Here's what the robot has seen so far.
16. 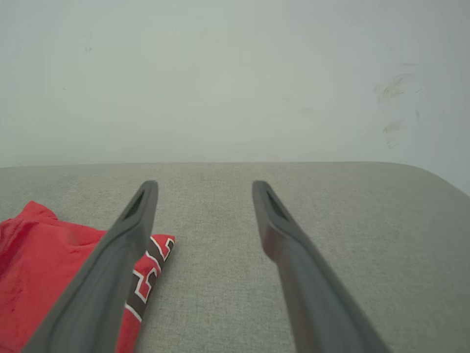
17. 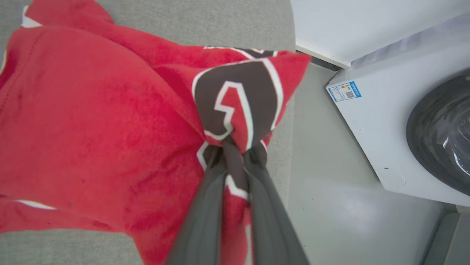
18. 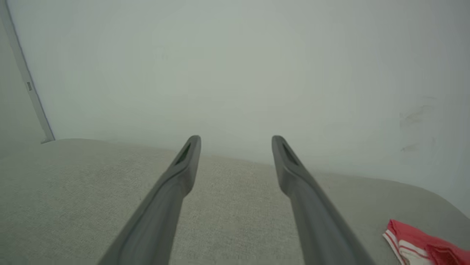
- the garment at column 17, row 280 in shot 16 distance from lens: 0.196 m
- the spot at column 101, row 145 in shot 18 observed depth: 0.527 m
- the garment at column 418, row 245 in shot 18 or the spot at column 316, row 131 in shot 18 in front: the garment at column 418, row 245 in shot 18
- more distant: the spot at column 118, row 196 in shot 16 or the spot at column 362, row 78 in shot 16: the spot at column 362, row 78 in shot 16
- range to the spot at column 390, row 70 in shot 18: 0.436 m
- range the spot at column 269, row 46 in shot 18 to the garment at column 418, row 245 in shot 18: 0.490 m
